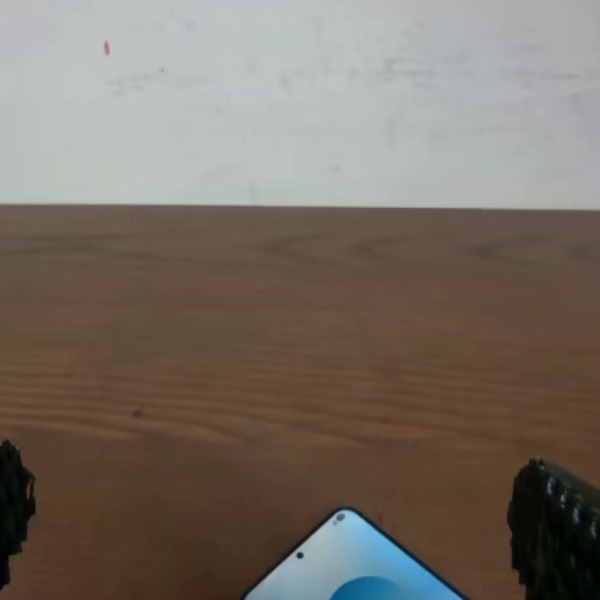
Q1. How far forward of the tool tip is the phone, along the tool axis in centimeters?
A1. 9.7 cm

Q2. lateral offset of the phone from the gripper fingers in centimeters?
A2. right: 3.5 cm

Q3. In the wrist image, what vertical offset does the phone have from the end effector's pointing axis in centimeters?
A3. down: 14.4 cm

